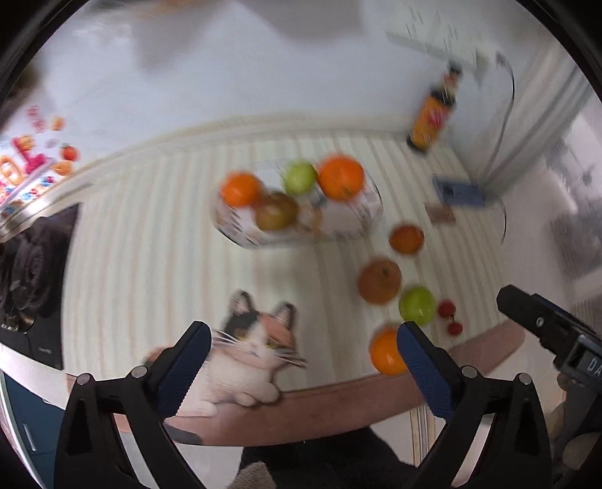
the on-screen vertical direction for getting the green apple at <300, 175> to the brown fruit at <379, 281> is down
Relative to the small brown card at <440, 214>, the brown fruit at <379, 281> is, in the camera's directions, 178 mm to the left, 115 mm down and 119 mm back.
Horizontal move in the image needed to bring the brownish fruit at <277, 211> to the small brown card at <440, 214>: right.
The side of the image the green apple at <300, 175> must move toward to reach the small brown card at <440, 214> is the right.
